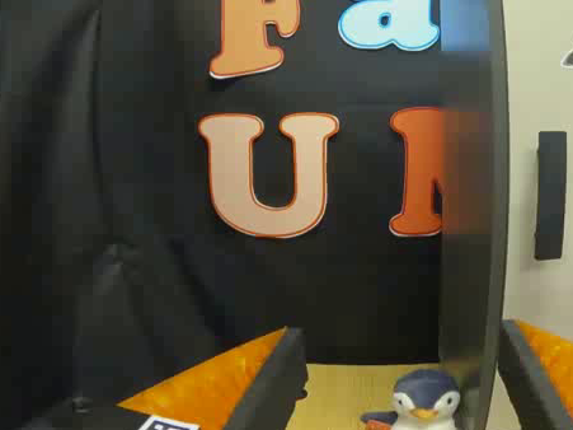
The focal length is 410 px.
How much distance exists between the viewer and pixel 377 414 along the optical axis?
24.88 inches

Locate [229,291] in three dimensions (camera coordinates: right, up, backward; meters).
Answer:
(-0.161, -0.237, -1.086)

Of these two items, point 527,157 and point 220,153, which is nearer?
point 527,157

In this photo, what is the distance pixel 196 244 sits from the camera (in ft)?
3.547

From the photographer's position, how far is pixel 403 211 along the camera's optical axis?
0.919 metres

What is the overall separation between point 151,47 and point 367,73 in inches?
24.11

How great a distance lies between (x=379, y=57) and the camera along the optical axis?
889 millimetres

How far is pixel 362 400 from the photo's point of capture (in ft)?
2.770

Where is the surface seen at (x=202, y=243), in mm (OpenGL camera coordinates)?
(-226, -91, -1075)

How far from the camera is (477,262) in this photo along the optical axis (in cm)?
48.8

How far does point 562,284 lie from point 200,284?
0.909m

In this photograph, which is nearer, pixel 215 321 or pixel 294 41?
pixel 294 41

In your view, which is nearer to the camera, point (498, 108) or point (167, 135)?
point (498, 108)

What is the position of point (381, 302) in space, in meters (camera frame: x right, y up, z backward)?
(0.226, -0.253, -0.981)

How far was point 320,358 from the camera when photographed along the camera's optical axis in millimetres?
1061

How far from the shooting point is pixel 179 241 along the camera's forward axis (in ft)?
3.585

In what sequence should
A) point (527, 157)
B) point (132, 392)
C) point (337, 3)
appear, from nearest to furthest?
point (527, 157) < point (337, 3) < point (132, 392)

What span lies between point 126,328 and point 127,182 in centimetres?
44.9

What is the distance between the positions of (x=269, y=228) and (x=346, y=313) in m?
0.310

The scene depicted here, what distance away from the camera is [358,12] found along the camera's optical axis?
0.888 m

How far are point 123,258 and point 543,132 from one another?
3.408 ft

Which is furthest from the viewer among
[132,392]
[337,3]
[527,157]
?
[132,392]

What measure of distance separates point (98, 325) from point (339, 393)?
0.637m
